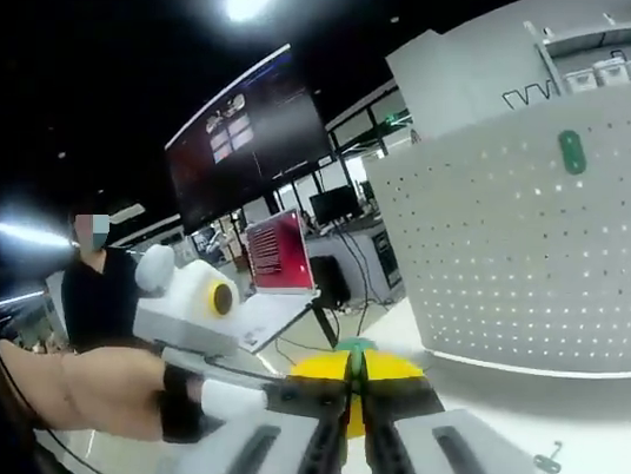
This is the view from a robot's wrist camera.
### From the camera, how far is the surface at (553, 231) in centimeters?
17.4 cm

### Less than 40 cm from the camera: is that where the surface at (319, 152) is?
no

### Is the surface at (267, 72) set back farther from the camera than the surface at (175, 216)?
no

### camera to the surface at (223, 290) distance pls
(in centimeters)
16.8 cm

